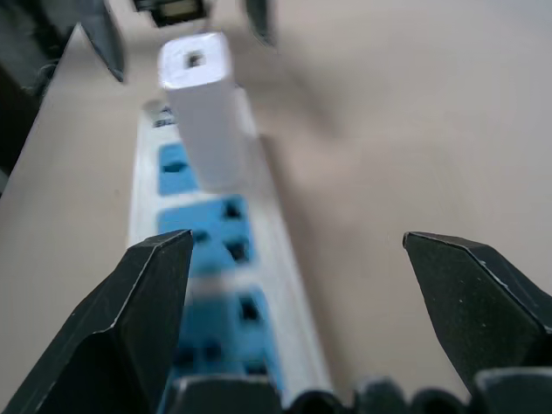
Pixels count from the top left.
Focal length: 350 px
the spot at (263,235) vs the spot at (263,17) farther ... the spot at (263,17)
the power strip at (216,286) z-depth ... 11.4 centimeters
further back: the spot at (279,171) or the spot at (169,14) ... the spot at (169,14)
